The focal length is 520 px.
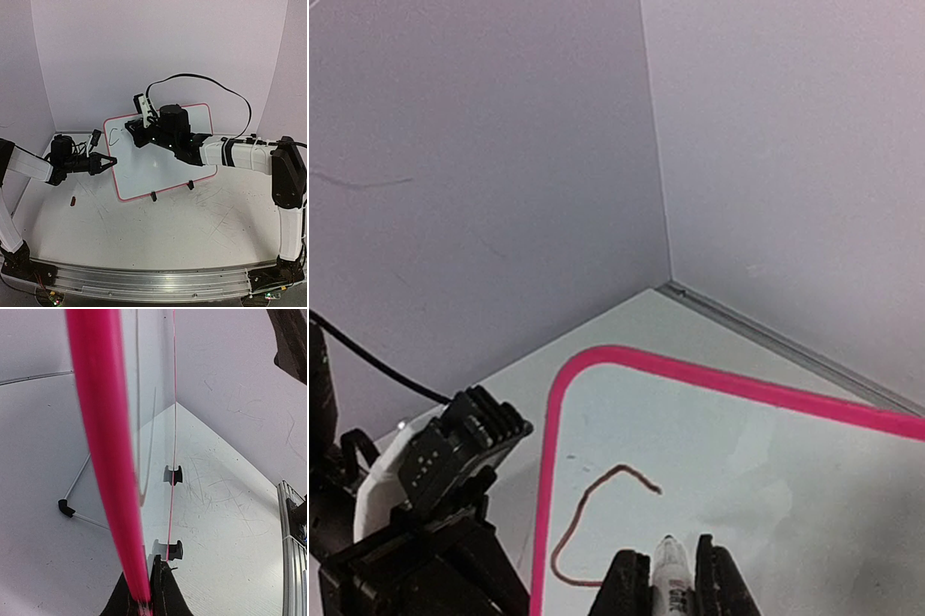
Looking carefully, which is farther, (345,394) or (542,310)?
(542,310)

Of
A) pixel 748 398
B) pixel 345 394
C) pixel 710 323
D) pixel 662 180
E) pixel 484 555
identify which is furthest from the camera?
pixel 662 180

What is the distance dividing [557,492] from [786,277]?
19.00 inches

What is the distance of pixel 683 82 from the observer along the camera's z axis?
593 mm

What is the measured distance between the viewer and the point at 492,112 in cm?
53.5

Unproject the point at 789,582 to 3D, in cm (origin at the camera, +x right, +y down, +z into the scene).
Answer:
(5.0, 8.3, 13.4)

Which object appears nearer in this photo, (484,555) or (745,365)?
(484,555)

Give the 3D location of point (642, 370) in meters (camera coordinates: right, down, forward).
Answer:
(0.008, 0.019, 0.160)

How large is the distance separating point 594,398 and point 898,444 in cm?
9.6

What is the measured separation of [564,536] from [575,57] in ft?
1.797

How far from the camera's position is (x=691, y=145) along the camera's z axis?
0.636 metres

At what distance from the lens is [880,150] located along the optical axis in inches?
16.18

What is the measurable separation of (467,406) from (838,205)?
17.08 inches

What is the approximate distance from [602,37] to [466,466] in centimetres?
56.2

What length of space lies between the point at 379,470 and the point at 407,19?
0.446 m

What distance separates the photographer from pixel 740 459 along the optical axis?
14.3 cm

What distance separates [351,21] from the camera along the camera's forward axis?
0.403 meters

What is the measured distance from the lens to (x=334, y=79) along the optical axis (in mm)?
417

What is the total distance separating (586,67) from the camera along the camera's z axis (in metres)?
0.583

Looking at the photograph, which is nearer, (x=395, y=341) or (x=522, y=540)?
(x=522, y=540)

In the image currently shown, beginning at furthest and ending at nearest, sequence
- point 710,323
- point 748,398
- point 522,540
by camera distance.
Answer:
point 710,323 → point 522,540 → point 748,398

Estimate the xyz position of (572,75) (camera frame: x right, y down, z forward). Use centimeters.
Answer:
(-5.7, -27.8, 57.6)

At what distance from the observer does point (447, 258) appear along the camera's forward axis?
0.568m
